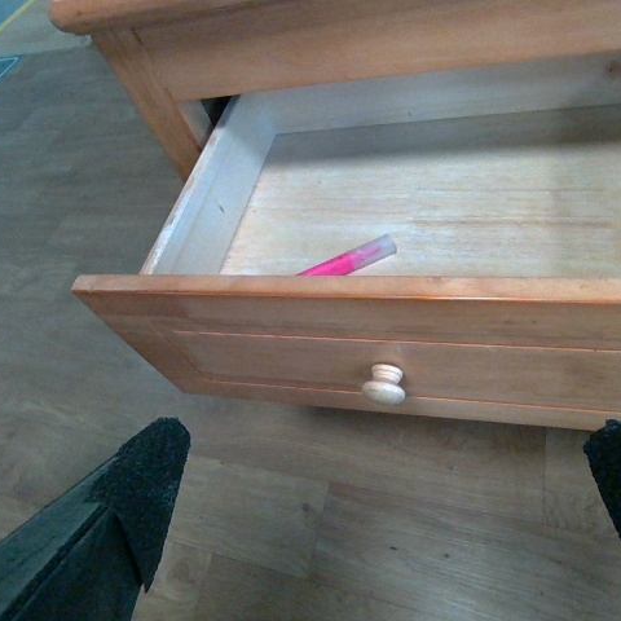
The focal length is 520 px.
The small round wooden knob at (384,383) lies roughly 19.9cm from the fingertips.
From where the picture was taken, the short bright pink marker at (351,258) is about 39.9cm away.
